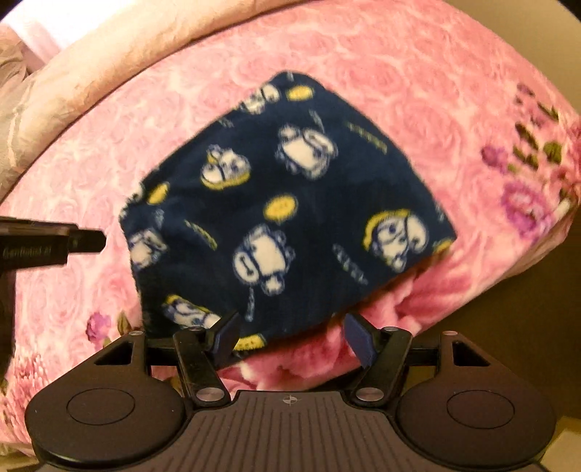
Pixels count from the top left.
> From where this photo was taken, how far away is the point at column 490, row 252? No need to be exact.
25 cm
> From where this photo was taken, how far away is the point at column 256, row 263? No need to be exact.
24 cm
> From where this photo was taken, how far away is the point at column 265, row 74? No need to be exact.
41 cm
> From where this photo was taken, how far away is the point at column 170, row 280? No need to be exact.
23 cm
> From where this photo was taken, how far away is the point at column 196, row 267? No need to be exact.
24 cm
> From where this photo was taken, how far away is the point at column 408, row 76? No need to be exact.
36 cm
